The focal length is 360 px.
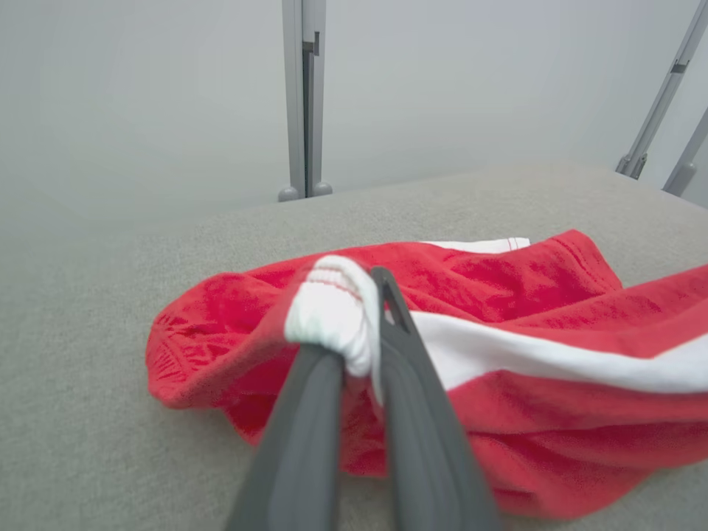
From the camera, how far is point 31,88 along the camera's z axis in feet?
1.48

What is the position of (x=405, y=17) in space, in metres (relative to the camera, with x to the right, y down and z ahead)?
(0.087, -0.415, 0.582)

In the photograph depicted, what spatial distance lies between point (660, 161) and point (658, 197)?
87.3 centimetres

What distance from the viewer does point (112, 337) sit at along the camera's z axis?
0.23 m

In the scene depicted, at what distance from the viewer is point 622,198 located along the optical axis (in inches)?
17.66

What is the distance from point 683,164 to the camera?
3.485ft

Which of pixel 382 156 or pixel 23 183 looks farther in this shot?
pixel 382 156

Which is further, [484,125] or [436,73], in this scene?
[484,125]

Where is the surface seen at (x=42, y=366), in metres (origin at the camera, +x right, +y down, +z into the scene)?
(-0.177, 0.058, 0.208)

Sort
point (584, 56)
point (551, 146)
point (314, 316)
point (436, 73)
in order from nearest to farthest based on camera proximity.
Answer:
point (314, 316), point (436, 73), point (584, 56), point (551, 146)

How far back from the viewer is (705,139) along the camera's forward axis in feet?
3.30

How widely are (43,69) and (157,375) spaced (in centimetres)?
49.8

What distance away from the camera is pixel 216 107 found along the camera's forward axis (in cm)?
55.0

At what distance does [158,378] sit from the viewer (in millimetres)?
175

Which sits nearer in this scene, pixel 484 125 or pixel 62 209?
pixel 62 209

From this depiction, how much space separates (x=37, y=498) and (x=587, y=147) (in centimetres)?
121.1

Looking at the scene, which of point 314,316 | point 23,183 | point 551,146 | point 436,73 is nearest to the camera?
point 314,316

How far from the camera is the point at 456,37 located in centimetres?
63.6

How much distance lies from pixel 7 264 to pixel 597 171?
70.8cm

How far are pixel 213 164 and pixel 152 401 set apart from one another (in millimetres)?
487

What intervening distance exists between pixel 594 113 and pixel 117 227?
111.0cm

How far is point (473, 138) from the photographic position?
0.79 metres

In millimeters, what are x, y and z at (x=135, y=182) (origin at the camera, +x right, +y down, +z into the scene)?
(-339, -129, 566)
